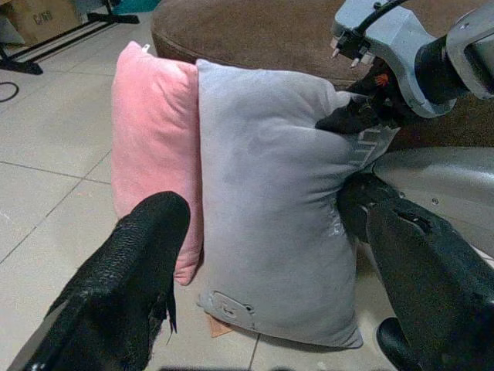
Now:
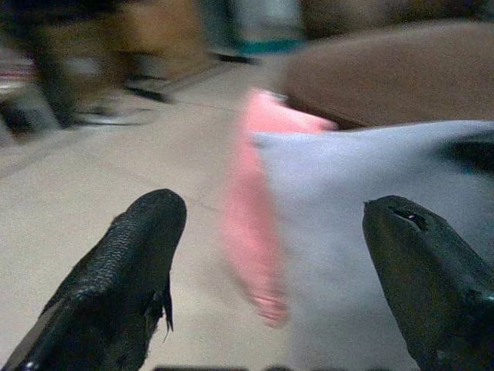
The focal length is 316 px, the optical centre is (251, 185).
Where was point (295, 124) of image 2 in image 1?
[161, 71]
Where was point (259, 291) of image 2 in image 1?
hidden
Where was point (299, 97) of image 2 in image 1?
[166, 44]
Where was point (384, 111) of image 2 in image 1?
[247, 49]
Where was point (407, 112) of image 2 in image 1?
[267, 47]
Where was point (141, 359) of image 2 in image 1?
on the gripper
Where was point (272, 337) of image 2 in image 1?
[184, 291]
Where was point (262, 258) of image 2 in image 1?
hidden
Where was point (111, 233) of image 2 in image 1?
on the gripper
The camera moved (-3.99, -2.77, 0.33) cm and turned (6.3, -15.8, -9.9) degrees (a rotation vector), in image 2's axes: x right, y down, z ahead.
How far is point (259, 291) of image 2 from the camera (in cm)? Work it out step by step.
Match in image 1: hidden, so can't triangulate
Depth by eye ~ 58.3 cm
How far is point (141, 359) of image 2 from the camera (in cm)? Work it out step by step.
Match in image 1: it moves with the camera, so can't triangulate
Depth by eye ~ 7.2 cm
